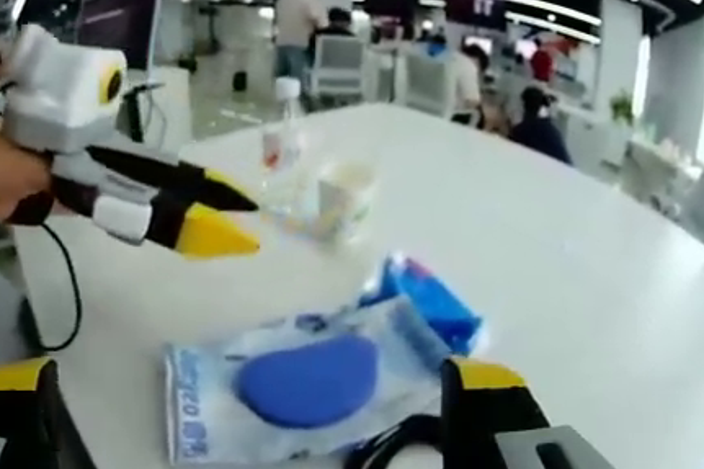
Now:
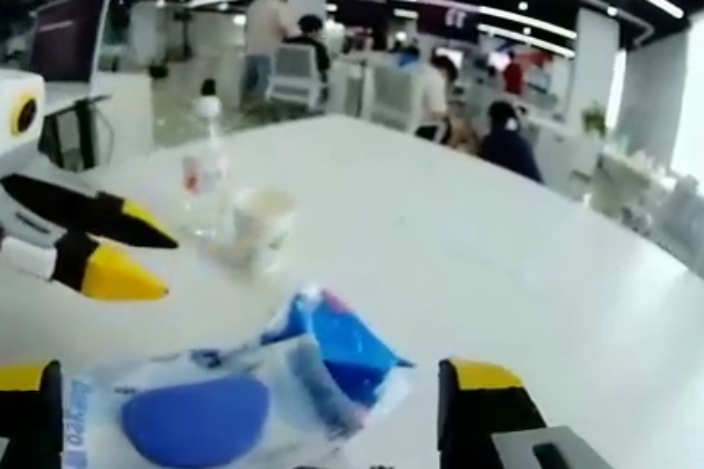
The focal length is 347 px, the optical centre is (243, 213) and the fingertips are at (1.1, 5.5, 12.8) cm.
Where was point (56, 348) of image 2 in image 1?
[152, 321]
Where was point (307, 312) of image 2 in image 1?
[397, 277]
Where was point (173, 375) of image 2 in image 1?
[281, 339]
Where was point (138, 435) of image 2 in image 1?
[255, 400]
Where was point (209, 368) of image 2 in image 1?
[315, 331]
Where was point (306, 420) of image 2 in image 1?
[413, 371]
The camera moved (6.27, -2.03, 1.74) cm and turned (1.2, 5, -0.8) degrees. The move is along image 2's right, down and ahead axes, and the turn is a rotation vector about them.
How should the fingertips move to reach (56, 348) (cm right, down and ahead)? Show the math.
Same point in image 1: (152, 321)
Lens distortion: too large to triangulate
Depth ≈ 27.4 cm
Right of the camera ≈ -17.6 cm
Down from the camera ≈ 12.7 cm
From the fingertips = (right, down, depth) − fingertips = (-17.6, 12.7, 27.4) − (1.1, 5.5, 12.8) = (-18.7, 7.2, 14.6) cm
Between the fingers? no
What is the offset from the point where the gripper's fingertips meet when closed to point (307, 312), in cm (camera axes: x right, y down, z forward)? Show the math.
Same point in image 1: (397, 277)
Lens distortion: too large to triangulate
Depth ≈ 29.7 cm
Right of the camera ≈ 5.8 cm
Down from the camera ≈ 8.8 cm
From the fingertips = (right, down, depth) − fingertips = (5.8, 8.8, 29.7) − (1.1, 5.5, 12.8) = (4.7, 3.3, 16.9) cm
Between the fingers? no
